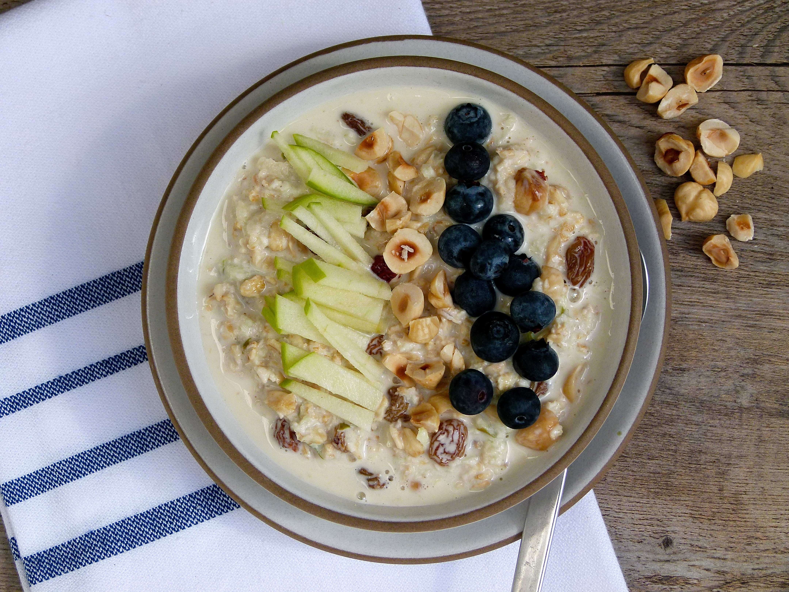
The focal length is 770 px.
The depth at the green apple slice at (336, 380) is 259 mm.
The estimated depth of the blueberry at (495, 336) from the camera is 250 mm.
Seen from the camera, of the raisin at (580, 260) and the spot at (788, 356) the further one is the spot at (788, 356).
The distance between the lens and the brown rimmed bowl at (212, 199) is 265 mm.
The direct distance between the green apple slice at (336, 380) and the hazelnut at (407, 250) works out to 49 mm.
From the viewpoint of this photo, the spot at (108, 281) is 288 mm away.
